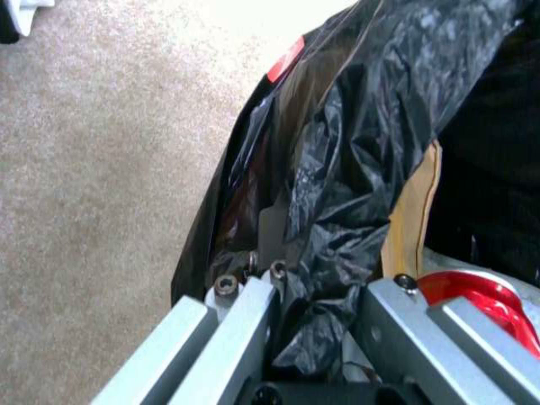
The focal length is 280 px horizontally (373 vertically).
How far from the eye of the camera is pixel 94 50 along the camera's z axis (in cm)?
43.1

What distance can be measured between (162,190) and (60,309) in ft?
0.519

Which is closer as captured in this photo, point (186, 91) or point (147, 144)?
point (147, 144)

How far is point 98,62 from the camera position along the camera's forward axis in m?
0.426

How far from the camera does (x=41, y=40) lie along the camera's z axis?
40.4 centimetres

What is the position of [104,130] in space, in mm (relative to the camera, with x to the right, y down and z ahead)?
(-237, -77, 392)

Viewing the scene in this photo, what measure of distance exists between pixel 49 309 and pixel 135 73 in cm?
28.3

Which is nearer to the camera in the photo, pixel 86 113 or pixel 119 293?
pixel 119 293

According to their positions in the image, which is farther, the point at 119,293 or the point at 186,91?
the point at 186,91

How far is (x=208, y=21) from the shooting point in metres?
0.549

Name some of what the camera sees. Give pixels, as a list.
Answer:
- crinkly black bag (338, 186)

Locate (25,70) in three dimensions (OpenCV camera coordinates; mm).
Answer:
(-340, -137, 380)

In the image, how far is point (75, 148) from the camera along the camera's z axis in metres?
0.369

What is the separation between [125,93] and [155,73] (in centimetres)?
5.8

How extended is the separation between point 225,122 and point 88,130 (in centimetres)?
20.3

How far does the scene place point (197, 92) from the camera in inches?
18.75

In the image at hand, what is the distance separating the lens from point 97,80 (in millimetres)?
414

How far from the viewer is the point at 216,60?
1.700ft
